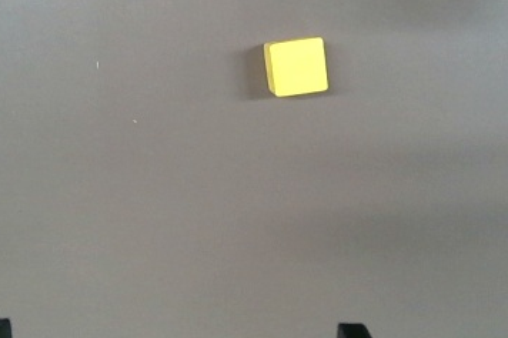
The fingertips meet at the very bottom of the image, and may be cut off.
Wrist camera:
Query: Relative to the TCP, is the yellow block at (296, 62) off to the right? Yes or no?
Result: Yes
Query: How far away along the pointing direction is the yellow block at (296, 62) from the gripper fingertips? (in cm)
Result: Approx. 35.7 cm
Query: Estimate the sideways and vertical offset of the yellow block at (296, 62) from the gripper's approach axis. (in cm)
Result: Right: 8.8 cm and up: 8.7 cm
